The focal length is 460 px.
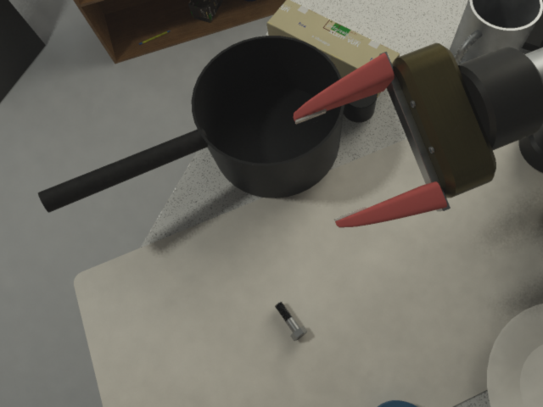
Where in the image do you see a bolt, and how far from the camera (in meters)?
(291, 322), 0.493 meters

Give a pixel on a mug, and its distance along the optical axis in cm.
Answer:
(490, 34), 52.2 cm

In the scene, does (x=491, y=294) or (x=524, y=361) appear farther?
(x=491, y=294)

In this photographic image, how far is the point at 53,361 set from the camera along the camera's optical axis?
4.582ft

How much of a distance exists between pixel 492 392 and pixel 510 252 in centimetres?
15.8

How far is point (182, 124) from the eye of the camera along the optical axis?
5.431ft

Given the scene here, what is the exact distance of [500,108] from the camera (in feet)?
0.950

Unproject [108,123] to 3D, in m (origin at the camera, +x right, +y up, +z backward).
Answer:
(-0.586, 0.289, -1.689)

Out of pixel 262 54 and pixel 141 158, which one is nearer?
pixel 141 158

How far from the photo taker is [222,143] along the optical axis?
594 mm

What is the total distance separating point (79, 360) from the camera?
1389 mm

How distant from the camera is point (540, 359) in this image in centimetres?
45.9

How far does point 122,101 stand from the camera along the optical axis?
5.637 ft

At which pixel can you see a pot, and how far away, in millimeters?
[243,125], 601 millimeters

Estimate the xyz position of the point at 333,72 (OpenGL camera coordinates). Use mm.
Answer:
(71, 149, -515)

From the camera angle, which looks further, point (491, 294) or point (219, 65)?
point (219, 65)

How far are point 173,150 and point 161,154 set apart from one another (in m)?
0.013

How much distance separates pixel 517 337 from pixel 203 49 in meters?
1.587

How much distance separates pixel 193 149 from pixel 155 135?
1.212m

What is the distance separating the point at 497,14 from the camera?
0.588 metres
